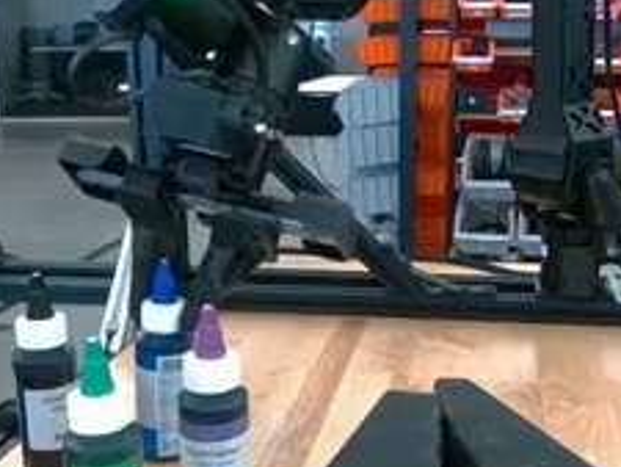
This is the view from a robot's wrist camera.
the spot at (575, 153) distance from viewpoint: 70.5 cm
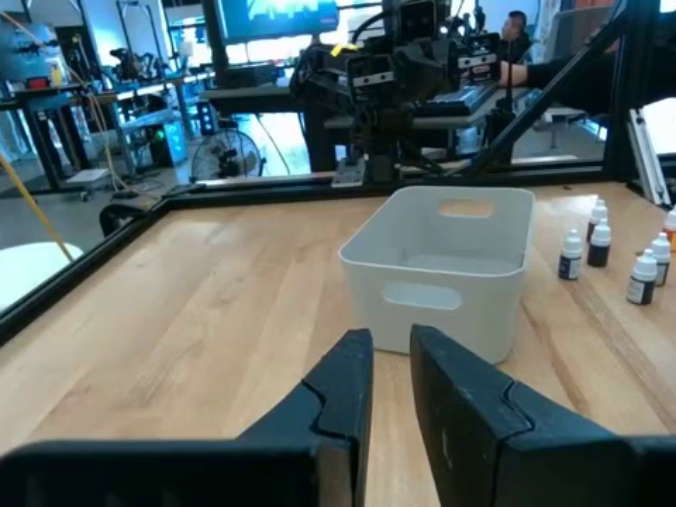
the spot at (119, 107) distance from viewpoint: 365.1 cm
